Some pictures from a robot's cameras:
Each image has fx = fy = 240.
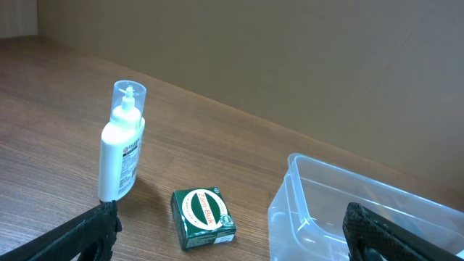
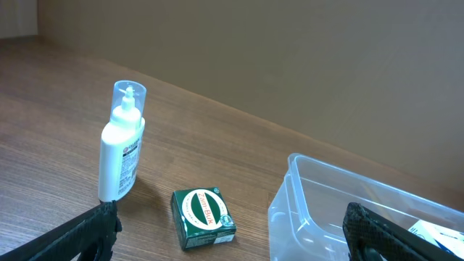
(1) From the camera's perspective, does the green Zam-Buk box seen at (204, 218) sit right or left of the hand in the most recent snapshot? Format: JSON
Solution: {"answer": "left"}
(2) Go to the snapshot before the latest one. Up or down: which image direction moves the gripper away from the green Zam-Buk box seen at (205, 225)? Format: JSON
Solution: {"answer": "up"}
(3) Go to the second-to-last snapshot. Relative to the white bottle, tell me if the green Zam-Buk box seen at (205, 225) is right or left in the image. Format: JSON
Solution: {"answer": "right"}
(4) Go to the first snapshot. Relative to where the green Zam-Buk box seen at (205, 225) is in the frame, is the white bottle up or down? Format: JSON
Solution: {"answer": "up"}
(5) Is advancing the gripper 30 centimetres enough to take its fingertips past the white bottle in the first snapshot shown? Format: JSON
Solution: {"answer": true}
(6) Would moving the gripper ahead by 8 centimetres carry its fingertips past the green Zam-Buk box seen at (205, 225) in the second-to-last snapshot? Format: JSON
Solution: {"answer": false}
